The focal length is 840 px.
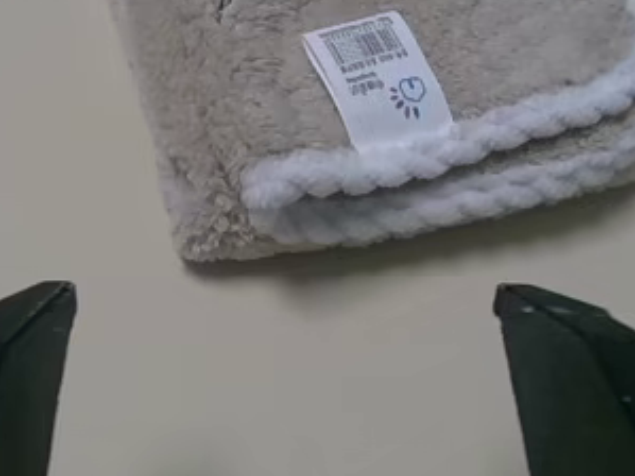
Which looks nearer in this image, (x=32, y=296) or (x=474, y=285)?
(x=32, y=296)

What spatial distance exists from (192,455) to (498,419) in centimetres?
6.6

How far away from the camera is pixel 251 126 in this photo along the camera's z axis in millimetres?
192

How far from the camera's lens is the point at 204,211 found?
0.20 m

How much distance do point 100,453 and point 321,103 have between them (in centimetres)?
9.1

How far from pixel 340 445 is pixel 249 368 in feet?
0.08

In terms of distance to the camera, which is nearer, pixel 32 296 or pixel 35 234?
pixel 32 296

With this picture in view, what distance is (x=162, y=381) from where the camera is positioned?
0.582ft

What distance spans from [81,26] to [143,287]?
0.296 ft

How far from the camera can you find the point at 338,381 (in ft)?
0.60

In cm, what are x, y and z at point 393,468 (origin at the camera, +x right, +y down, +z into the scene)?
(1.5, 4.8, 17.5)

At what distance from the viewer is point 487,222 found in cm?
21.4

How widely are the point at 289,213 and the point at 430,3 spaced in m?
0.07

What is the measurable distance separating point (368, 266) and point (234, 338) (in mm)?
38

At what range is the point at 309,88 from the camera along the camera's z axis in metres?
0.20

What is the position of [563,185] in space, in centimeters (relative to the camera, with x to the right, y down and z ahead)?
(5.7, -1.2, 20.5)

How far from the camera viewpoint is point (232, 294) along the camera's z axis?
0.631ft

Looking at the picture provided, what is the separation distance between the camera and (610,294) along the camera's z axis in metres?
0.21

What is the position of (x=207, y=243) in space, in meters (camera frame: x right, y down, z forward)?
(-0.026, 0.002, 0.196)

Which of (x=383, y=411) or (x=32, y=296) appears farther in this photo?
(x=383, y=411)

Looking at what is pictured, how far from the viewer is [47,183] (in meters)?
0.20
